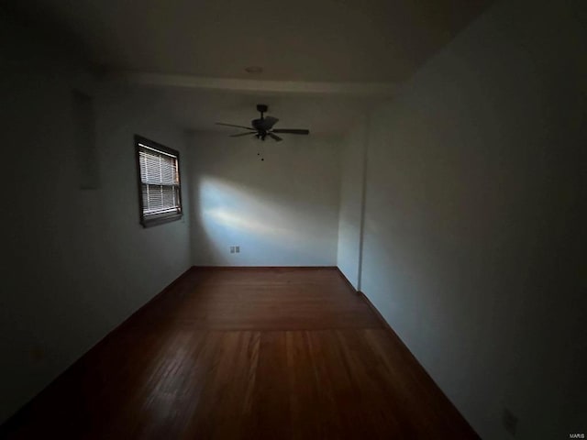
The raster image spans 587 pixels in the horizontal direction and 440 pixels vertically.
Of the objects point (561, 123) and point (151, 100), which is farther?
point (151, 100)

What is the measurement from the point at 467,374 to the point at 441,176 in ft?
4.21

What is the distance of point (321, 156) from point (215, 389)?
12.0 feet

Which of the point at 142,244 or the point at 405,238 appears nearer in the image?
the point at 405,238

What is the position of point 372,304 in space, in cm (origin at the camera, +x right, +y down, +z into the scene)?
(98, 104, 280)

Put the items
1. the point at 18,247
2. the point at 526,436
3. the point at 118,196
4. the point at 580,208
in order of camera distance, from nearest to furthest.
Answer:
the point at 580,208
the point at 526,436
the point at 18,247
the point at 118,196

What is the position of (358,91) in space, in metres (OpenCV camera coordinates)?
(0.62, -1.24, 2.19)

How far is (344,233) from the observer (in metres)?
4.02

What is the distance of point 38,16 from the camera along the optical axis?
54.2 inches

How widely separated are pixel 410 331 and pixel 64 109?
331cm

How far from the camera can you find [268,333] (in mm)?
2307

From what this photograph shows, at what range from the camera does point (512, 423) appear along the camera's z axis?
112 centimetres

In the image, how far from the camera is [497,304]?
3.95 feet

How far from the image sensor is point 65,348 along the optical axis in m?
1.72

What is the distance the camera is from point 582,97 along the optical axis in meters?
0.87

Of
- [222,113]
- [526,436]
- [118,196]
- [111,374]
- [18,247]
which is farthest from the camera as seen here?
[222,113]

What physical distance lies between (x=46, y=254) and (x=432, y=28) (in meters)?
2.95

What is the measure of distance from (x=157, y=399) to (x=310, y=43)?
105 inches

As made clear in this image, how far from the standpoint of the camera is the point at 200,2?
4.11 feet

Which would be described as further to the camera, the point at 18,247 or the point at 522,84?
the point at 18,247

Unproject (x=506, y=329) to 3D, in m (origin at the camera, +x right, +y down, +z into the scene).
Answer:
(1.08, 0.55, 1.15)

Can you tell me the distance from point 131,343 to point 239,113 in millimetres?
2829

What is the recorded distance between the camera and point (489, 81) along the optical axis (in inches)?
49.8
